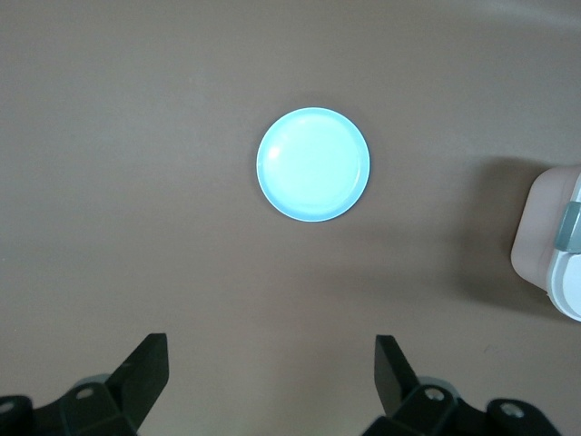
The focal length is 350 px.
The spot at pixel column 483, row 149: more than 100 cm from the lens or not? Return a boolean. False
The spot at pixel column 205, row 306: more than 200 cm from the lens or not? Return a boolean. False
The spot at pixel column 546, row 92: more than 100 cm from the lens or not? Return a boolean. False
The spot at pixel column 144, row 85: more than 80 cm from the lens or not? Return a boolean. False
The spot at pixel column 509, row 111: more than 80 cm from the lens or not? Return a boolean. False
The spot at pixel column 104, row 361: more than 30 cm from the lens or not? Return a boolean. True
